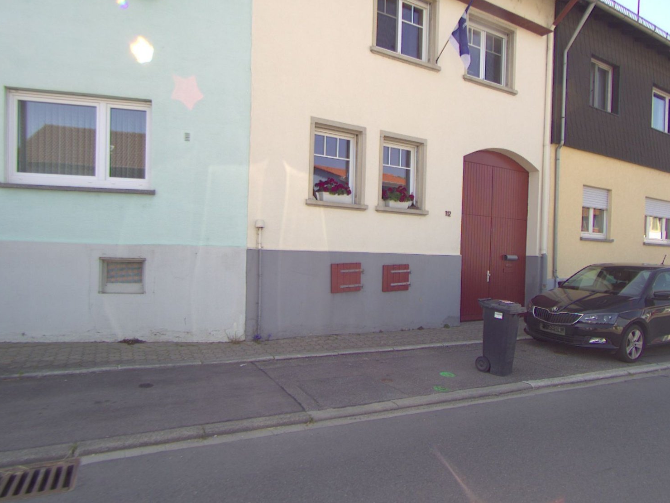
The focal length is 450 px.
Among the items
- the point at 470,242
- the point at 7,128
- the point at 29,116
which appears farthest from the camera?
the point at 470,242

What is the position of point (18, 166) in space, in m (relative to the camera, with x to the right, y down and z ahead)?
(-4.59, -1.19, 6.22)

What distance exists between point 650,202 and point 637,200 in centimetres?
109

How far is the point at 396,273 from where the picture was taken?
8.55m

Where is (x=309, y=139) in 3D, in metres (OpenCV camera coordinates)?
(-0.44, -1.80, 7.48)

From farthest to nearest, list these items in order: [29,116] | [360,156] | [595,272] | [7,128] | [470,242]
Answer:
[470,242]
[595,272]
[360,156]
[29,116]
[7,128]

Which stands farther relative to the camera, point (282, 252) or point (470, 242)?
point (470, 242)

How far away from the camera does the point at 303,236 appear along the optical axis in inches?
296

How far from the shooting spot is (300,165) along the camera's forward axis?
24.5ft

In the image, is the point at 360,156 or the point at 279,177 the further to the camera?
the point at 360,156

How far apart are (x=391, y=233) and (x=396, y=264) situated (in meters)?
0.58

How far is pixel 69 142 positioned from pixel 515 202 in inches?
372

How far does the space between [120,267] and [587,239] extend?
37.7 feet

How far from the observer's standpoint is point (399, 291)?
863cm

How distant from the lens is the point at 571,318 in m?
7.22

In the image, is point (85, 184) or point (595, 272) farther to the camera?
point (595, 272)

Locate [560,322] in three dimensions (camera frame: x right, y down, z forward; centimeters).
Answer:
(357, 108, 729)

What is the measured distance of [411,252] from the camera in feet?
28.9

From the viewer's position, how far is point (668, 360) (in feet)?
23.6

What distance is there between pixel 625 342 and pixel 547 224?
175 inches

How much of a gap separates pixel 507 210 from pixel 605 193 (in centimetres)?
397

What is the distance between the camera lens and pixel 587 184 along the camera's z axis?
12.3m

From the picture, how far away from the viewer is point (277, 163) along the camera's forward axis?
7247 millimetres
